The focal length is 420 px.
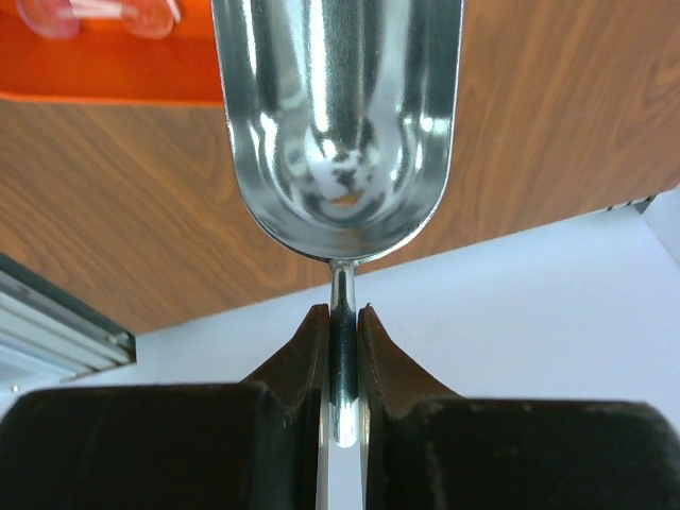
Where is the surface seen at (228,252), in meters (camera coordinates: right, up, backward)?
(-0.114, 0.009, -0.398)

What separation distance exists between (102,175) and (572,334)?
1.744ft

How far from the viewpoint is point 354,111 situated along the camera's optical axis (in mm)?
103

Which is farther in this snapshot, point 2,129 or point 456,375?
point 456,375

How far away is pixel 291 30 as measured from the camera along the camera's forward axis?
0.094 metres

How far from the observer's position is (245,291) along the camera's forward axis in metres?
0.473

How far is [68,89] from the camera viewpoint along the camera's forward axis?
17.1cm

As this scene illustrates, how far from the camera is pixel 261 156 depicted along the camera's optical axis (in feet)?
0.346

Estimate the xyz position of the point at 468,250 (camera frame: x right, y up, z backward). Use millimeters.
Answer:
(167, 16, -586)

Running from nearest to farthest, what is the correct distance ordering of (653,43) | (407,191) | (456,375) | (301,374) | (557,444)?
(557,444) < (301,374) < (407,191) < (653,43) < (456,375)

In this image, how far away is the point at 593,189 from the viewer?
0.482 meters

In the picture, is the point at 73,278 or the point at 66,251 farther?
the point at 73,278

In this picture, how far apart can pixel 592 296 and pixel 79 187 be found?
57.7 cm

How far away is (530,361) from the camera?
0.509 m

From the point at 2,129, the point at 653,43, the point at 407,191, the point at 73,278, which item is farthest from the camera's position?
the point at 73,278

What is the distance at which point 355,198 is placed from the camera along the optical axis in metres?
0.110

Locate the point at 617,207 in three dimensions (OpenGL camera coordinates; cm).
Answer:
(39.6, 7.9, -60.9)

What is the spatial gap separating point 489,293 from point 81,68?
0.498 meters

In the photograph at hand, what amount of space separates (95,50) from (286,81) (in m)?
0.147

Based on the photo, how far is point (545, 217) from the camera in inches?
20.09

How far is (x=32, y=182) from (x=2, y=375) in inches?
13.22

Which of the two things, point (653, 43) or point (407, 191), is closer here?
point (407, 191)

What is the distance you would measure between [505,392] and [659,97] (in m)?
0.339
